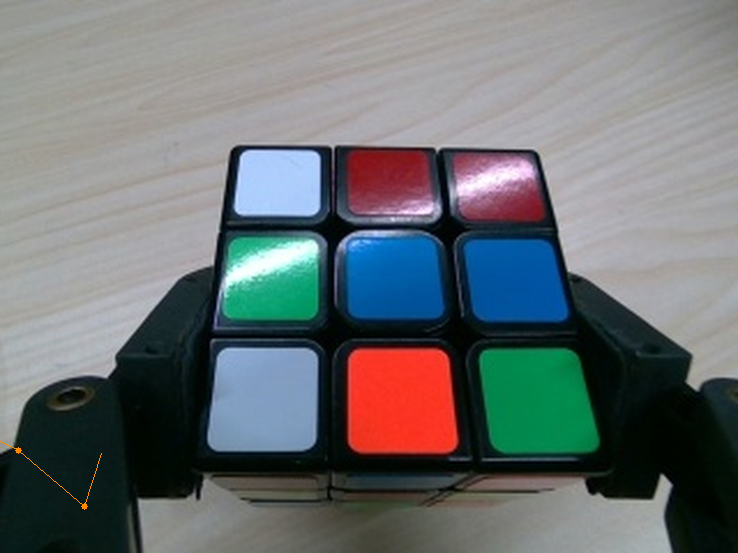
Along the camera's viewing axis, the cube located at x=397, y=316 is 75mm out.
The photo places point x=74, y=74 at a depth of 255mm.
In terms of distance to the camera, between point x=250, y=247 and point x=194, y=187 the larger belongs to point x=194, y=187.
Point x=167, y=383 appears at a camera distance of 65mm.
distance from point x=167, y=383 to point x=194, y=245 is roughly 144mm
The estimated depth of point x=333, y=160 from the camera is 92mm.
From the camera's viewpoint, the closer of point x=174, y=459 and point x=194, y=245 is point x=174, y=459.
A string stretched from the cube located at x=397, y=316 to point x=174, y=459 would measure 38mm.
